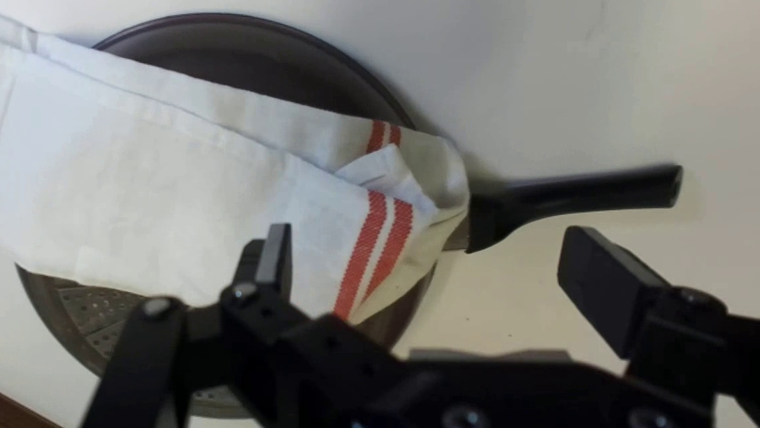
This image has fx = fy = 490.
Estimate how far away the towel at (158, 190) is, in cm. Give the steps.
Physical size ≈ 14.4 cm
Edge pixels: (129, 292), (191, 77)
Size in pixels = sqrt((191 - 129)^2 + (292 - 77)^2) = 224 px
Distance = focal length * physical size / size in pixels = 490 * 14.4 / 224 = 31.5 cm
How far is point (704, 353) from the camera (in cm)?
9.1
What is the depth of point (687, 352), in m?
0.091
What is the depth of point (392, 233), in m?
0.297
